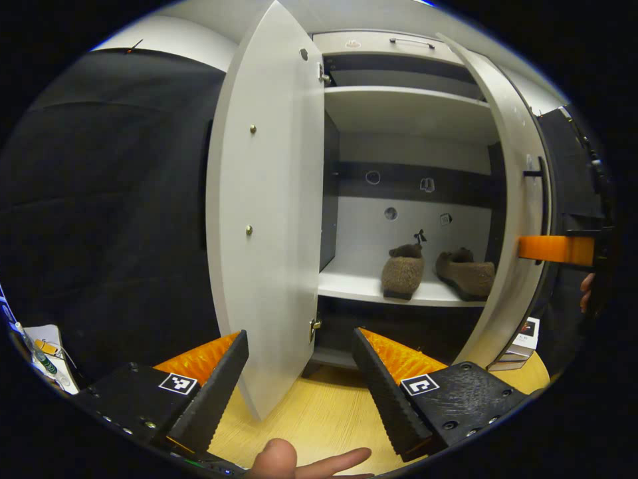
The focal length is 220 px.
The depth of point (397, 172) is 22.9 inches.
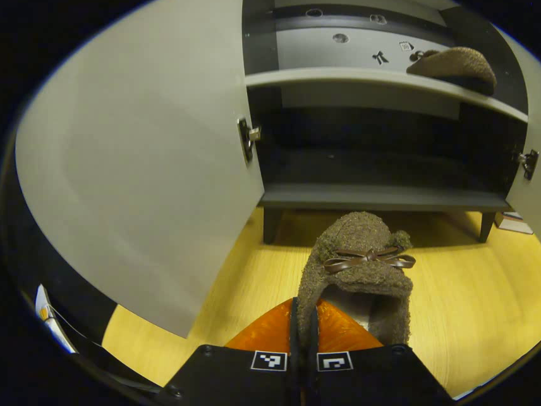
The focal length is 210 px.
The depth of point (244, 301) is 9.8 inches.
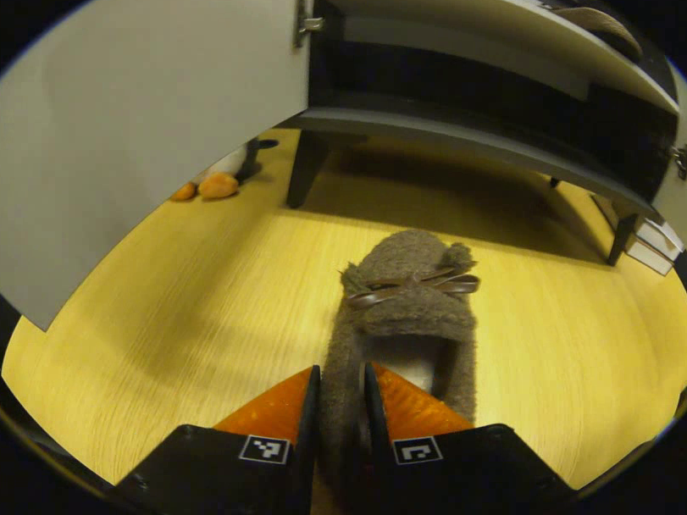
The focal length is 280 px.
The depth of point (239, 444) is 2.2 inches.
